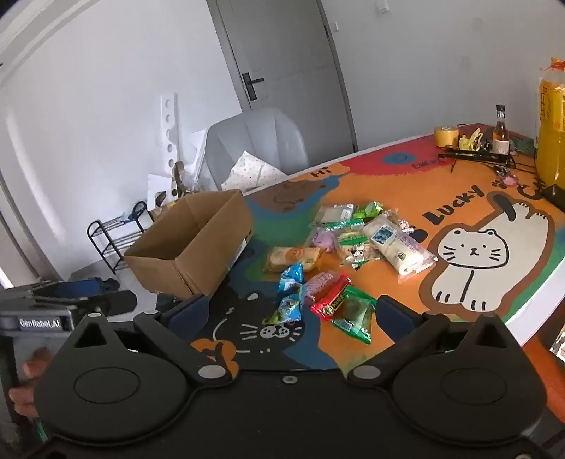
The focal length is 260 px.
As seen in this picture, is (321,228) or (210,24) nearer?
(321,228)

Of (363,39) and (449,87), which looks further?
(363,39)

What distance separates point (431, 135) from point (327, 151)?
1.55m

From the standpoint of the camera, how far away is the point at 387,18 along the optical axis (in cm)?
104.0

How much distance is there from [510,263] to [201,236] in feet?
1.54

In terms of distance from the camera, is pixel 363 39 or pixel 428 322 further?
pixel 363 39

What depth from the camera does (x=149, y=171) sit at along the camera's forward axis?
6.330 ft

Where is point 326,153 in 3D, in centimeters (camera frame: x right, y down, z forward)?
(32.4, -71.3, 227.4)

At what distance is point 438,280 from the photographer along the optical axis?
0.31m

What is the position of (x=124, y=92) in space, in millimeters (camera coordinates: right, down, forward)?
(-1312, -1116, 1565)

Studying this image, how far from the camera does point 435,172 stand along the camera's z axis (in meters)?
0.55

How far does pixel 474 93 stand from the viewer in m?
0.80

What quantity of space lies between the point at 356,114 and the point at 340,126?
0.669 ft

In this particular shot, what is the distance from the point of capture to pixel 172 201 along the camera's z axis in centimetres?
186.0

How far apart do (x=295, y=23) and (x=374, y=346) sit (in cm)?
227.4

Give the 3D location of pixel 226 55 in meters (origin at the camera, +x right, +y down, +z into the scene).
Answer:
(-0.494, -1.369, 1.662)

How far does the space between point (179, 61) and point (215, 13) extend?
19.26 inches

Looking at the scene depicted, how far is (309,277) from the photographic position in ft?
1.27

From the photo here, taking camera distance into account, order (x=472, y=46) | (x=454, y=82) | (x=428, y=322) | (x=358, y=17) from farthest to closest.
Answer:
(x=358, y=17) → (x=454, y=82) → (x=472, y=46) → (x=428, y=322)

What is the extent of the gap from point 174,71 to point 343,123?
149.7cm

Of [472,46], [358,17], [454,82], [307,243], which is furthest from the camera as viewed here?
[358,17]

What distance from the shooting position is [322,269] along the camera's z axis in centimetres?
39.2

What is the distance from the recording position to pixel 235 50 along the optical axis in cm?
165.7
